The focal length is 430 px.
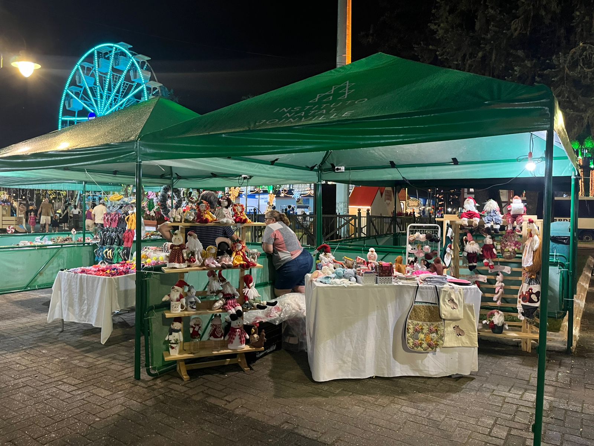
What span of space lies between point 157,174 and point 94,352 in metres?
4.69

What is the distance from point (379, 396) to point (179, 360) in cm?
195

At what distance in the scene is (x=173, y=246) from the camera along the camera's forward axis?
14.1 feet

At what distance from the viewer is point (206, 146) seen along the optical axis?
382 centimetres

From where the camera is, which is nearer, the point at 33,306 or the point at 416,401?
the point at 416,401

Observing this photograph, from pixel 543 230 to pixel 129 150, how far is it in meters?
3.68

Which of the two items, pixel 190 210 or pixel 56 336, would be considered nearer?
pixel 190 210

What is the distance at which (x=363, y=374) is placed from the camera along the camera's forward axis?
161 inches

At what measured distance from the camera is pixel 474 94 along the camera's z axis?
278 cm

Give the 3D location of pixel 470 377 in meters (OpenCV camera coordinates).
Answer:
(1.72, 1.54, 4.24)

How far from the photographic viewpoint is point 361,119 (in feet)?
9.91

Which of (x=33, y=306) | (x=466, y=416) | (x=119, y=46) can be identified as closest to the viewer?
(x=466, y=416)

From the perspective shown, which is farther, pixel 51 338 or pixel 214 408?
pixel 51 338

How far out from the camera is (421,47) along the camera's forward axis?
37.2 ft

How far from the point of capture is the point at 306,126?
127 inches

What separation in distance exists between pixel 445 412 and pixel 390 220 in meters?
10.1

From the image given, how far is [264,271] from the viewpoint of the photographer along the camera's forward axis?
5.76 m

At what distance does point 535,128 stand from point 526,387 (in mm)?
2651

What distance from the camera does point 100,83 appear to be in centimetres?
1948

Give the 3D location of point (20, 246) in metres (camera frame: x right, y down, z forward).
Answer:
(-5.21, 0.45, 8.06)

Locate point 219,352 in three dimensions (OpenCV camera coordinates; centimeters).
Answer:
(-77, 129, 426)

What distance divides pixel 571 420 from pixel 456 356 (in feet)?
3.41

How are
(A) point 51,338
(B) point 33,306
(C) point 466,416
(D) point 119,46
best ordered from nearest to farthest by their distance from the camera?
(C) point 466,416, (A) point 51,338, (B) point 33,306, (D) point 119,46
